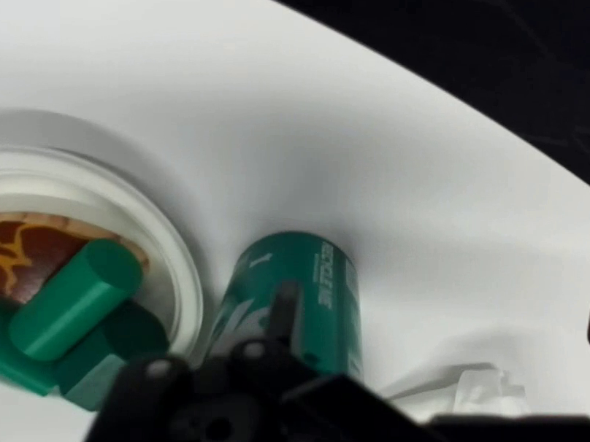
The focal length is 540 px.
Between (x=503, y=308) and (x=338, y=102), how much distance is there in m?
0.147

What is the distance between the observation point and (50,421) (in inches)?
13.18

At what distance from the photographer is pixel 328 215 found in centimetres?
27.0

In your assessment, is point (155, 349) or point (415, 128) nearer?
point (415, 128)

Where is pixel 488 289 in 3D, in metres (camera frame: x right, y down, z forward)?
(0.106, 0.037, 0.283)

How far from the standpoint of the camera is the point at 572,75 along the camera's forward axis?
104.0 centimetres

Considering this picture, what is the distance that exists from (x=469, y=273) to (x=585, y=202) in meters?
0.068

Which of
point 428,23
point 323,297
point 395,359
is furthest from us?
point 428,23

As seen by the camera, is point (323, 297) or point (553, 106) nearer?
point (323, 297)

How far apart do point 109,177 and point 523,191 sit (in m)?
0.199

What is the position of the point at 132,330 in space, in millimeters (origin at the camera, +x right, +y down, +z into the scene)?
(-80, 55, 274)

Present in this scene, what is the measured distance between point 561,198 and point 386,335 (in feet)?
0.392

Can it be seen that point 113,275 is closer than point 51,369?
Yes

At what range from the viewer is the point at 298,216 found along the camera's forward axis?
271 millimetres

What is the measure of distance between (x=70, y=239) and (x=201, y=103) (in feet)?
0.300

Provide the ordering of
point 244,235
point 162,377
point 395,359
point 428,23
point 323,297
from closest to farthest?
1. point 162,377
2. point 323,297
3. point 244,235
4. point 395,359
5. point 428,23

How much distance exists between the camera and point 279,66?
0.242 meters

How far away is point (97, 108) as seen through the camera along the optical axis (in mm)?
254

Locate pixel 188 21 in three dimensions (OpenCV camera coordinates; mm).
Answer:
(-45, -85, 237)

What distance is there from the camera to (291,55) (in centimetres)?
24.0

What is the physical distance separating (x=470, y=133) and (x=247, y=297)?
12.9cm

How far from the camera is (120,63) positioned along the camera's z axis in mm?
245

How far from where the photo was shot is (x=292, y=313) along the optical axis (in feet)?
0.438
